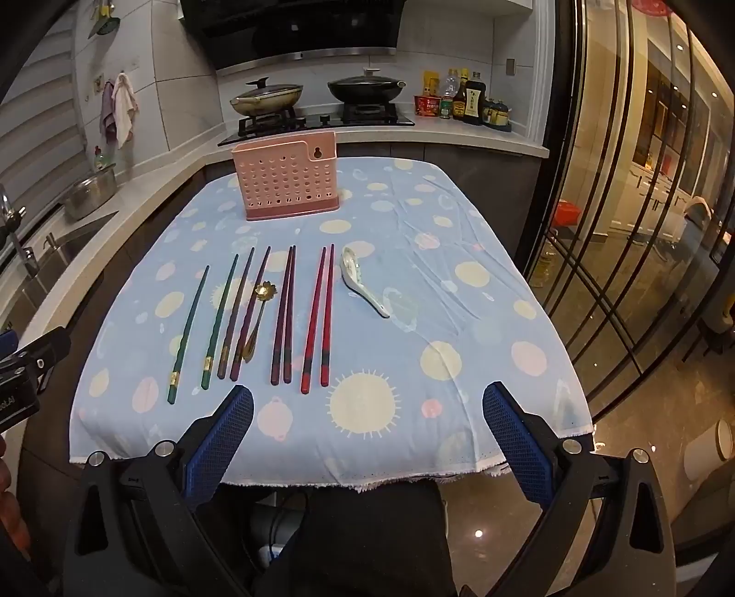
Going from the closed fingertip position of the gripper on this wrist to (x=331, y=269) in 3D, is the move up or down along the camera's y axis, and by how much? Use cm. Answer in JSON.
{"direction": "up", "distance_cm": 9.0}

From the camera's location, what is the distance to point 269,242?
0.441 metres

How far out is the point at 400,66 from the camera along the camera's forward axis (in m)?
1.037

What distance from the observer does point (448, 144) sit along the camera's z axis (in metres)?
0.859

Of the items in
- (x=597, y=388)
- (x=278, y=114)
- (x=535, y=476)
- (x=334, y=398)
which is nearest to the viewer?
(x=535, y=476)

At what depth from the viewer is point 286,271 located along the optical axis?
0.387 m

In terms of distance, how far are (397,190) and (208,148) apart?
0.832m

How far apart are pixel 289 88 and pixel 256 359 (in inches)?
43.96

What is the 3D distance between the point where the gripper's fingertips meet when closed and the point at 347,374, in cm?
15.1

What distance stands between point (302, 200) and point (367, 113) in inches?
31.08

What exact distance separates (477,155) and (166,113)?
3.866 ft

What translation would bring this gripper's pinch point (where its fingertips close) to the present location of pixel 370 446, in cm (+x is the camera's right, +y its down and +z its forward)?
(0.0, 8.5, 10.2)

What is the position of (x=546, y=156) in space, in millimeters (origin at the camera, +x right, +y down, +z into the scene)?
(711, -610, 860)

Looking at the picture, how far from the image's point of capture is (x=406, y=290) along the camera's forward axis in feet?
1.179

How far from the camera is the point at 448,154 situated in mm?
887

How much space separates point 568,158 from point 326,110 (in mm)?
1146

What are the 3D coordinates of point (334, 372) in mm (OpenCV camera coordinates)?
(-35, 64, 278)

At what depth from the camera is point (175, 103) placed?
0.685m

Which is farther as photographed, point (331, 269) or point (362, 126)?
point (362, 126)

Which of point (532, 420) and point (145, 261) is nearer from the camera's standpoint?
point (532, 420)

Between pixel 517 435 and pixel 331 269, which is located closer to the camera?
pixel 517 435

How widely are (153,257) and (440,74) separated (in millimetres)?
1489

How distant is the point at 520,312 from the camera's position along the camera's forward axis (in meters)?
0.336

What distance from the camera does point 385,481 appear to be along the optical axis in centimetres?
24.1

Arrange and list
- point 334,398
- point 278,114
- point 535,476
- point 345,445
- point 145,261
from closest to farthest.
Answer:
point 535,476 < point 345,445 < point 334,398 < point 145,261 < point 278,114

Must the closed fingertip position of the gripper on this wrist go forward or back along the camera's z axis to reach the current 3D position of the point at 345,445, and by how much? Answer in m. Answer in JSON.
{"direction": "forward", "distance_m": 0.101}

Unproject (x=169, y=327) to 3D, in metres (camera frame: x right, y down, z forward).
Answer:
(-0.270, 0.025, 0.316)
